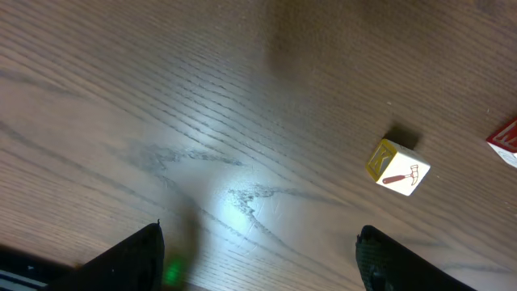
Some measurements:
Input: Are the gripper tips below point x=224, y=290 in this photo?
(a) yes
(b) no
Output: (b) no
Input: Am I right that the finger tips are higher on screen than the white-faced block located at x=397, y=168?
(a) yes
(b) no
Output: (b) no
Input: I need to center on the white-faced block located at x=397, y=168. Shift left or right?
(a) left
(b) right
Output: (b) right
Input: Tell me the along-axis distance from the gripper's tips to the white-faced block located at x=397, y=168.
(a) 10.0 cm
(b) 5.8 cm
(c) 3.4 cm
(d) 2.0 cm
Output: (a) 10.0 cm
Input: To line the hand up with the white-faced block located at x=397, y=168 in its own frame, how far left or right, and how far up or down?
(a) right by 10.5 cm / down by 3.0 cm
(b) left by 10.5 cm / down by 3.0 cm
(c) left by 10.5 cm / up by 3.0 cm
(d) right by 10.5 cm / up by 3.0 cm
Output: (a) right by 10.5 cm / down by 3.0 cm
